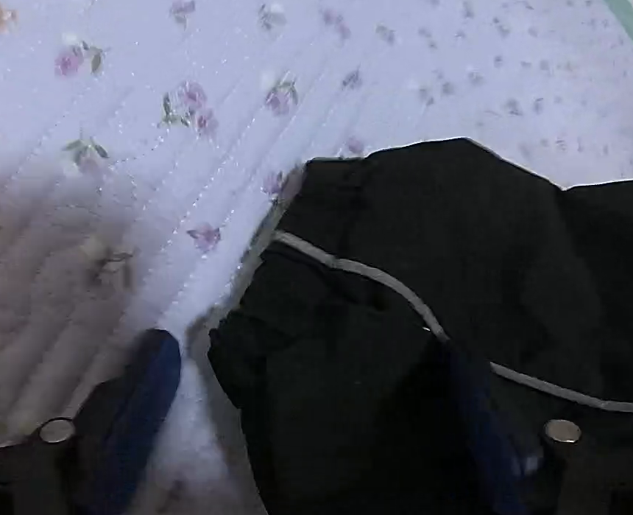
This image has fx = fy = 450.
Which is further off, pixel (238, 230) or pixel (40, 441)?
Options: pixel (40, 441) | pixel (238, 230)
Answer:
pixel (238, 230)
What's the camera's distance to pixel (283, 74)?
Options: 0.098 m | 0.160 m
Answer:
0.160 m
Give an estimate of the distance between pixel (492, 76) and pixel (238, 230).
Options: 0.047 m | 0.022 m | 0.099 m | 0.209 m
Answer:
0.209 m
How much distance separates the camera from pixel (37, 436)?
Options: 0.067 m | 0.109 m
Answer:
0.067 m
Please tell me the depth of pixel (312, 254) as seen from the camera.
Options: 0.129 m | 0.073 m
Answer:
0.129 m
